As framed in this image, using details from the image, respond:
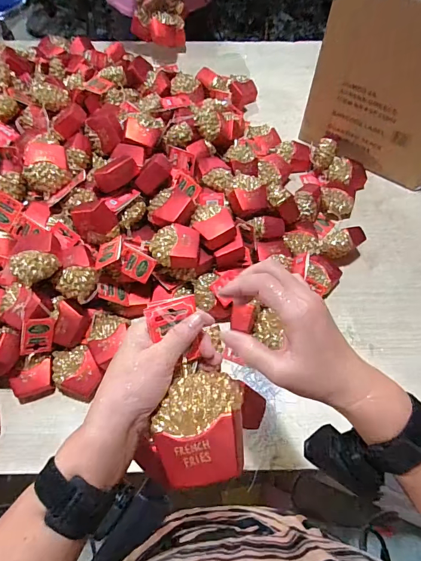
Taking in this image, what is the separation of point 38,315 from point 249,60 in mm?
981

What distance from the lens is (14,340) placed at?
0.554m

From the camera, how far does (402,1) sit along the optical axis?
0.599 m

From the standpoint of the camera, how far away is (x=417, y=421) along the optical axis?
28.0cm

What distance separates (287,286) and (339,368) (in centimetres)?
7.4

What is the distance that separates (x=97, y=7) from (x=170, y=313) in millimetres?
2669

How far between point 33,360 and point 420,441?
0.547m

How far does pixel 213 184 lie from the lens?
71.9 centimetres

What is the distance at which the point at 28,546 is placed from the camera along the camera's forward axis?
9.73 inches

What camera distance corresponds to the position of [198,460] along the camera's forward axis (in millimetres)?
276

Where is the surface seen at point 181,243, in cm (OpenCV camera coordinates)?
(-4.7, -6.1, 59.2)

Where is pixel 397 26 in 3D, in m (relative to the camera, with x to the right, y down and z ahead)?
(0.325, -0.442, 0.627)

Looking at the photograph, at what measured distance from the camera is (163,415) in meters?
0.292

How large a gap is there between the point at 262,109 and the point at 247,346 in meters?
0.860

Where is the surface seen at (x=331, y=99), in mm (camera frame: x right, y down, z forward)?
(265, -395, 790)

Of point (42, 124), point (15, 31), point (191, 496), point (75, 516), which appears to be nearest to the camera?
point (75, 516)

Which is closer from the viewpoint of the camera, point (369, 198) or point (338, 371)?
point (338, 371)

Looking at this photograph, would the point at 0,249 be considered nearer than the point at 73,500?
No

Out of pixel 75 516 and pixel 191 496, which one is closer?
pixel 75 516

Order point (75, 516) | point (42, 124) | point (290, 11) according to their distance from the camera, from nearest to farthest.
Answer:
point (75, 516) < point (42, 124) < point (290, 11)

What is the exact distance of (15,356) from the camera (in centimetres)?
55.0

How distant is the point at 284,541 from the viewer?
0.312 meters

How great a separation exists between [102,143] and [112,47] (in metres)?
0.381
